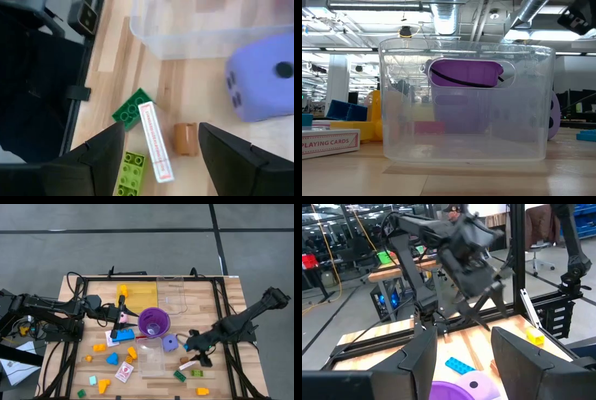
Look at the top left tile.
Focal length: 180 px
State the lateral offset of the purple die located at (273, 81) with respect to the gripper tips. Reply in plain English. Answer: In the left-right direction, the purple die located at (273, 81) is displaced from the claw by 10.9 cm right.
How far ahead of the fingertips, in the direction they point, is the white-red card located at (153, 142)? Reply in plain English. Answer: In the gripper's forward direction, the gap from the tips to the white-red card located at (153, 142) measures 7.5 cm.
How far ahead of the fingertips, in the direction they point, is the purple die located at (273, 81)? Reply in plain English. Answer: Along the tool axis, the purple die located at (273, 81) sits beyond the tool tip by 6.4 cm.
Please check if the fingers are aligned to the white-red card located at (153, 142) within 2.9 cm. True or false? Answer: false
